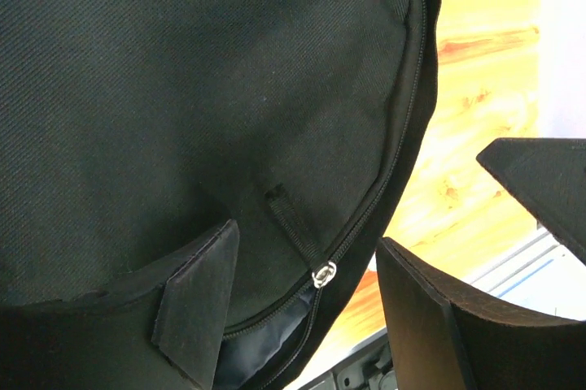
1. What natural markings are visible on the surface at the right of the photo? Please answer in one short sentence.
The surface shows wood grain with several darker knots.
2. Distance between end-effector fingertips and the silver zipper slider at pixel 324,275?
3.0 cm
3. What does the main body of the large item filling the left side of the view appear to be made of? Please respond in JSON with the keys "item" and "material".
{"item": "large black item", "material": "woven fabric"}
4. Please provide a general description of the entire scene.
A large black item with a partly open zip fills much of the view, resting near a light, warm-toned surface. Dark gripper fingers extend in from the lower edge, and another dark, pointed shape enters from the right.
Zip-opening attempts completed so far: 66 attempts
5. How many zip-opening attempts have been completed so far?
So far, 66 attempts have been completed.
